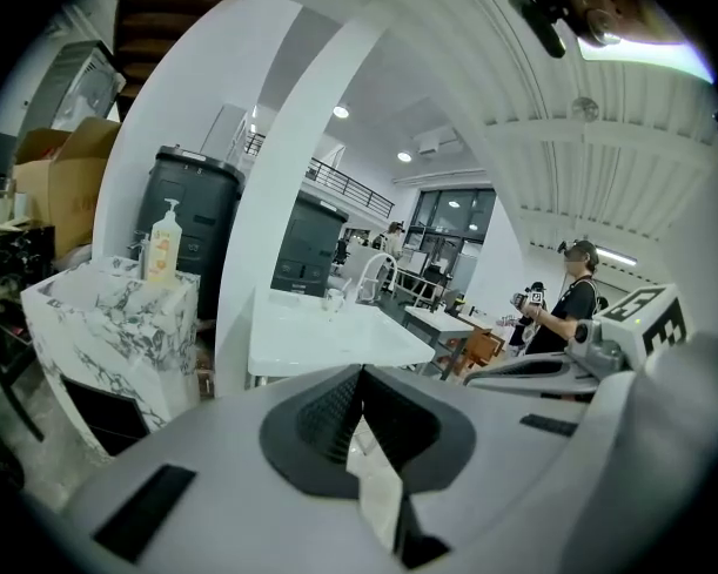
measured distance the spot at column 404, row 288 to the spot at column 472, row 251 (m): 3.37
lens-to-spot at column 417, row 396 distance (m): 0.07
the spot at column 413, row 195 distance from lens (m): 6.96
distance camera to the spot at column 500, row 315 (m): 3.93
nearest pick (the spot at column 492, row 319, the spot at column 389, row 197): spot at column 492, row 319
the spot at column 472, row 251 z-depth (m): 5.13
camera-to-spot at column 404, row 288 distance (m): 3.58
